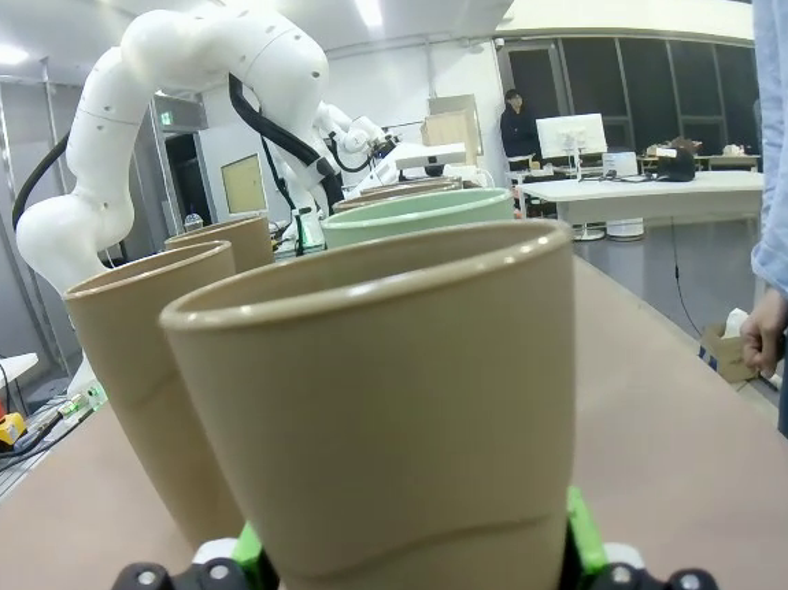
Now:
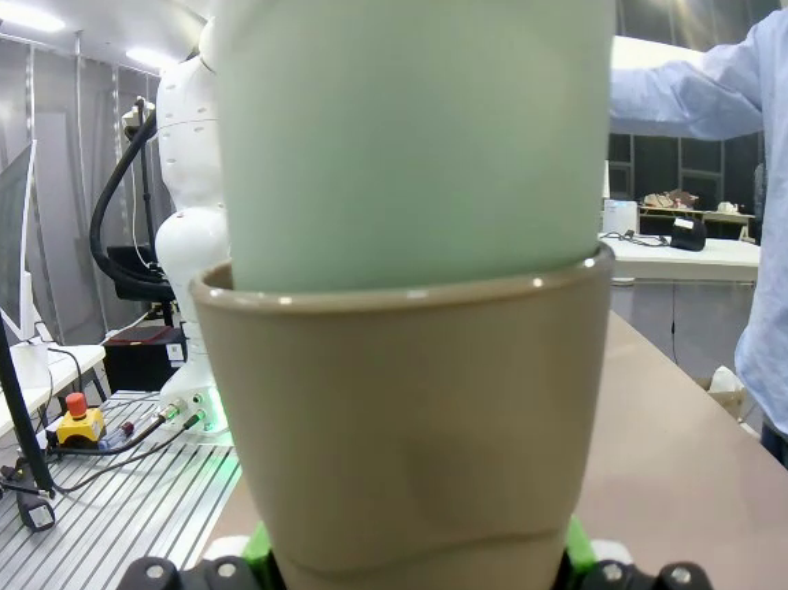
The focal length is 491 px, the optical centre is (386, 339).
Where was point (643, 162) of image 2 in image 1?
[640, 114]
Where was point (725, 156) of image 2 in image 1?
[724, 97]
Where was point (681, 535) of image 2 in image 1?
hidden
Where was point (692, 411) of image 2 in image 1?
[620, 340]
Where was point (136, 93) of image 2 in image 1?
hidden
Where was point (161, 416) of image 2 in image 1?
[58, 413]
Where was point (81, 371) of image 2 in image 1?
[8, 379]
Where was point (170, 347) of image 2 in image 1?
hidden
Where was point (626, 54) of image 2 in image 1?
[606, 4]
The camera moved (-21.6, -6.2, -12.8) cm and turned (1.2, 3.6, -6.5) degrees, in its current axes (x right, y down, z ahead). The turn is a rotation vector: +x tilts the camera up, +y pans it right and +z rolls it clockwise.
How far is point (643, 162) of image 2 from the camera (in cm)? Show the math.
In image 1: (640, 114)
Lens distortion: too large to triangulate
Depth by eye ≈ 552.0 cm
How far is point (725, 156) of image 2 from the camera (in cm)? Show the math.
In image 1: (724, 97)
Lens distortion: too large to triangulate
Depth by eye ≈ 529.3 cm
